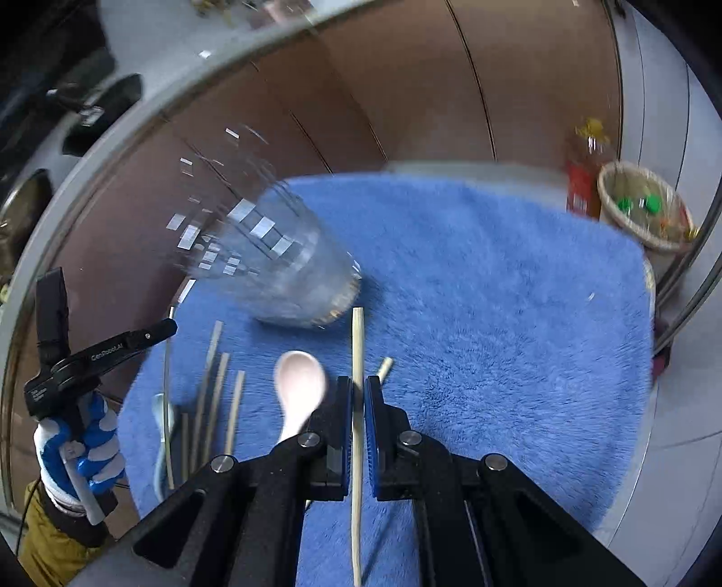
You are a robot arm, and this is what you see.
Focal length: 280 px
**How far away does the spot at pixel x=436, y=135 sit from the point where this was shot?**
0.814 m, roughly.

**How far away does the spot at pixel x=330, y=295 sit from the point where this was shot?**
0.234 m, roughly.

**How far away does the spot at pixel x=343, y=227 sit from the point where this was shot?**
0.324 m, roughly.

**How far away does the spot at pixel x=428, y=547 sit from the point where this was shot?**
0.041 m, roughly.

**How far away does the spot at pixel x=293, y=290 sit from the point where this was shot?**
0.216 m, roughly.

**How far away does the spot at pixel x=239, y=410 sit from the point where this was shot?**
0.261 m, roughly.

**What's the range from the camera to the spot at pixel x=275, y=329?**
Maybe 0.294 m.

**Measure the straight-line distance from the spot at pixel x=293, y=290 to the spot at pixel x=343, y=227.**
My estimate is 0.143 m.

